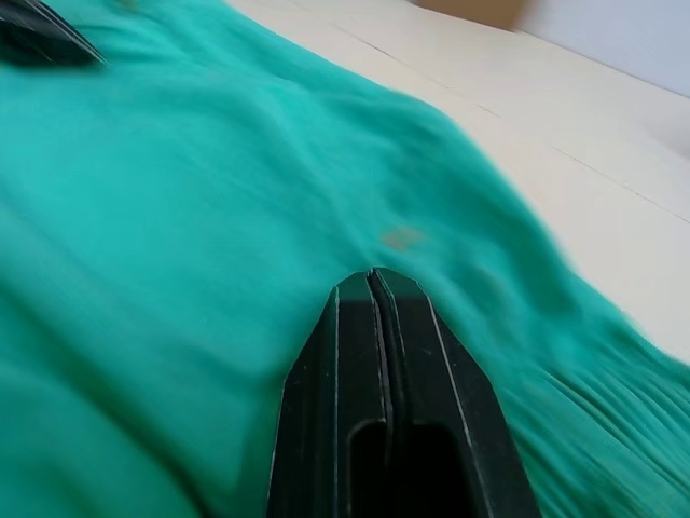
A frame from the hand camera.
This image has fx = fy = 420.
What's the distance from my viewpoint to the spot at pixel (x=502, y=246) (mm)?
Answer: about 108 mm
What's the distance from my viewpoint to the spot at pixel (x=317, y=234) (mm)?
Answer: about 107 mm
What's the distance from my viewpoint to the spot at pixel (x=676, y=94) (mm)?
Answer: about 496 mm
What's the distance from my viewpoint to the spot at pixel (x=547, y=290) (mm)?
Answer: about 101 mm
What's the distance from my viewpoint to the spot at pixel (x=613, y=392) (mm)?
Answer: about 86 mm
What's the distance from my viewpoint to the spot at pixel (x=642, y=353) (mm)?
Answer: about 94 mm
